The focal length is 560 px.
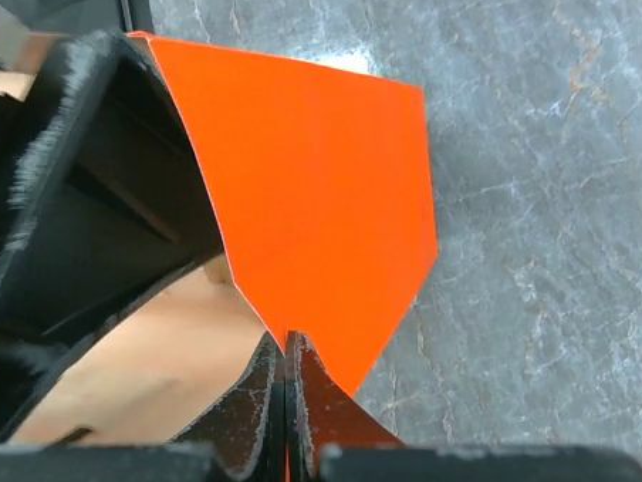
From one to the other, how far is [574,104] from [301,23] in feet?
0.669

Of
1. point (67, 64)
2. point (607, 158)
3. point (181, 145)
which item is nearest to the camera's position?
point (67, 64)

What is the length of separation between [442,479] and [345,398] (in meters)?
0.066

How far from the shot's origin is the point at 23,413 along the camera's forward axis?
10.0cm

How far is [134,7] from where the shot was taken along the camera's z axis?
43.3cm

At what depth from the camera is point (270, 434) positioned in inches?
3.18

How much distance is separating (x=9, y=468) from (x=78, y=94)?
0.260ft

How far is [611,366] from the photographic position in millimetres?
409

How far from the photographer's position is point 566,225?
40.7cm

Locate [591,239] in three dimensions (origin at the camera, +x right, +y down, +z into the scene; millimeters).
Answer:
(194, -1, 406)

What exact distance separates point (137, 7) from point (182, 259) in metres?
0.359

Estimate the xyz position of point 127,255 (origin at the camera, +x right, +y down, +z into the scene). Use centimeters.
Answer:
(-4.5, 0.3, 12.8)

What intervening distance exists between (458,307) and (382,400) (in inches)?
3.60

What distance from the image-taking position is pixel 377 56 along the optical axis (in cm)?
41.4

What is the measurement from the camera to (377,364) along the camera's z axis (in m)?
0.426

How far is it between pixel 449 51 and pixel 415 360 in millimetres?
228

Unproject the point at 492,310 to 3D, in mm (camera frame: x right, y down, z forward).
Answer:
(126, 52, 416)

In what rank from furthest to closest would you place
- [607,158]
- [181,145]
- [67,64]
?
[607,158] > [181,145] > [67,64]

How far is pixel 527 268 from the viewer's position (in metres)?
0.411

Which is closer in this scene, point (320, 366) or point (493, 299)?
point (320, 366)

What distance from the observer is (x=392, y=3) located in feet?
1.349

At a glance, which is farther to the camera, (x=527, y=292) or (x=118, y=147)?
(x=527, y=292)

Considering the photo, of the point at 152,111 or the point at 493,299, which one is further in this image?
the point at 493,299
